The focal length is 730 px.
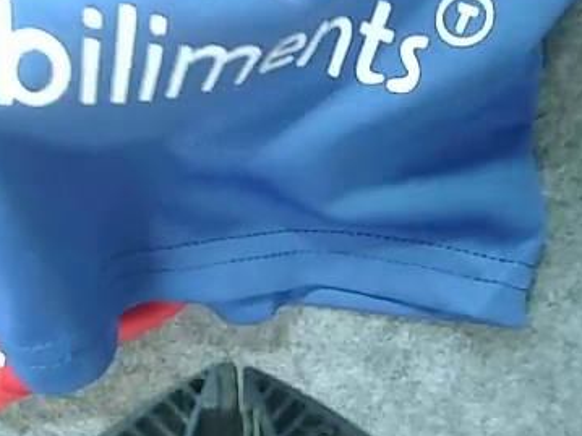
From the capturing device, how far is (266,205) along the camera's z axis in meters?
0.195

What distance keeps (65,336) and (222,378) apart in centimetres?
5.1

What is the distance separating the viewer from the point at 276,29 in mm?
151

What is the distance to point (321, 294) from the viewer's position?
21.5 cm

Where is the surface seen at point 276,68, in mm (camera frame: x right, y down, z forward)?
(-3, -34, 169)

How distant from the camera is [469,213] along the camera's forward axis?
19.7 cm

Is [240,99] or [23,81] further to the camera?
[240,99]

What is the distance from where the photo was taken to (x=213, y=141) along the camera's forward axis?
176mm

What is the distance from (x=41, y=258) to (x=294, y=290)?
81mm

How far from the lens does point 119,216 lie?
0.586 feet

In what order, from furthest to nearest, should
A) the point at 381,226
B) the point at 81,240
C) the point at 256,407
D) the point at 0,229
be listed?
the point at 381,226
the point at 81,240
the point at 0,229
the point at 256,407

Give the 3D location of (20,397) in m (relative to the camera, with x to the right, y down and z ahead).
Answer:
(-0.089, 0.059, 0.236)

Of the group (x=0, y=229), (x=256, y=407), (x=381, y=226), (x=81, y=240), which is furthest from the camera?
(x=381, y=226)

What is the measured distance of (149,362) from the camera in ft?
0.748

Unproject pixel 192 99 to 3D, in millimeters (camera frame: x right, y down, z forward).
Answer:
(-21, -25, 157)

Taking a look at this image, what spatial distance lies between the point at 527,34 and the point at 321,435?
0.103 meters

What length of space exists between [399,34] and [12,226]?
0.310ft

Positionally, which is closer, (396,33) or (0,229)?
(0,229)

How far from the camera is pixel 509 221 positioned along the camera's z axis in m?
0.198

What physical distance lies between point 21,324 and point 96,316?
0.69 inches

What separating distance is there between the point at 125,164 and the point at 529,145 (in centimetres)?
10.7

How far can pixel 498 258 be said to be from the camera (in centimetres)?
20.2

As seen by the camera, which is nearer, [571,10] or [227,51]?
[227,51]
